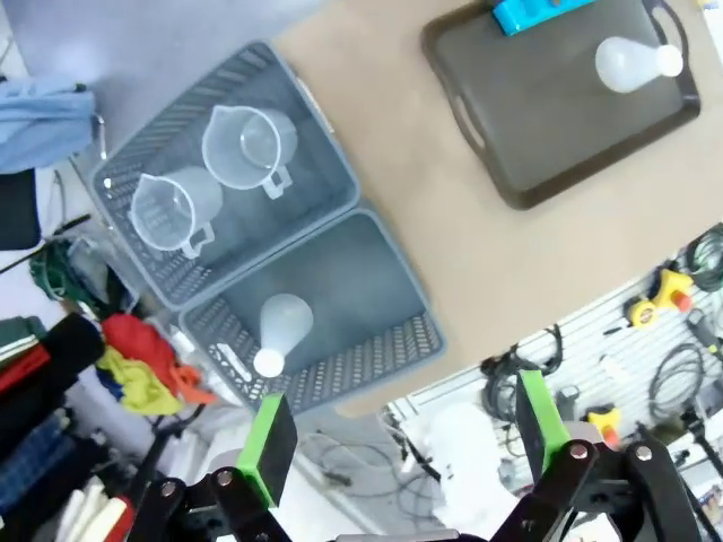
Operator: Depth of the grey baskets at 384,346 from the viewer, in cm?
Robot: 60.9 cm
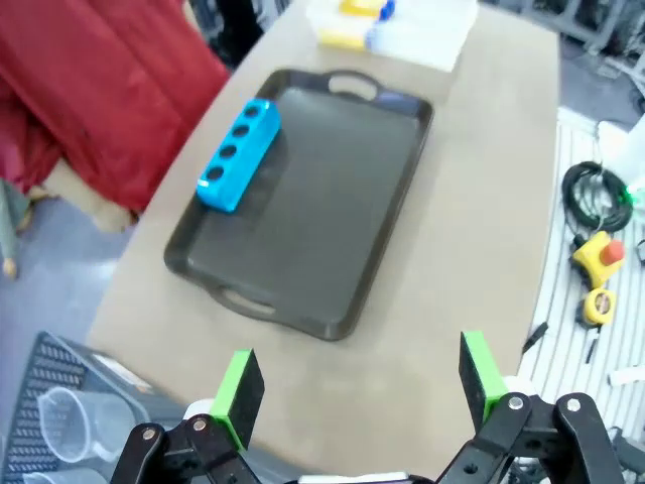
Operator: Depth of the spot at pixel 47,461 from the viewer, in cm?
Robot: 38.8 cm
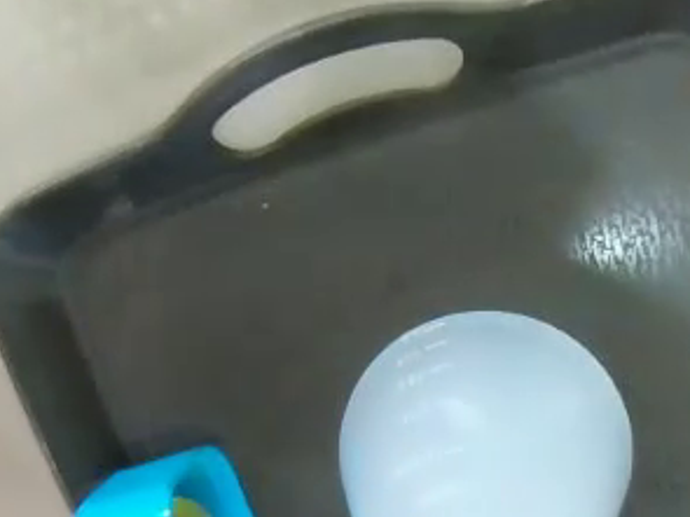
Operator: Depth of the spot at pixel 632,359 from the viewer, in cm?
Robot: 27.8 cm
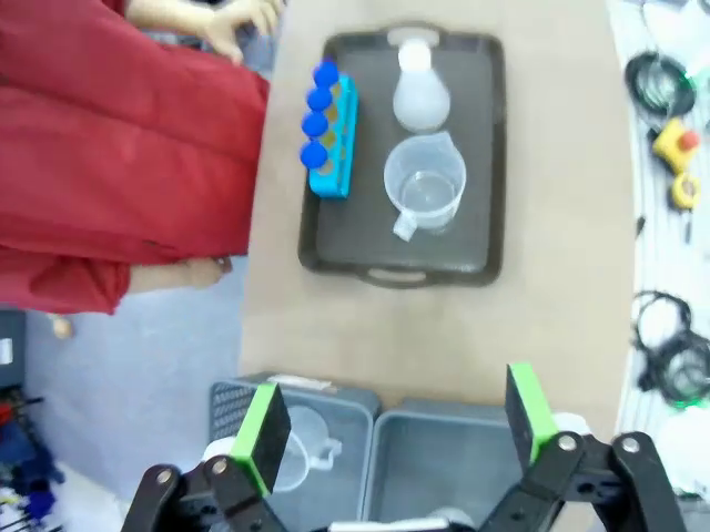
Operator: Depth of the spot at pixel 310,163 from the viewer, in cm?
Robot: 53.2 cm
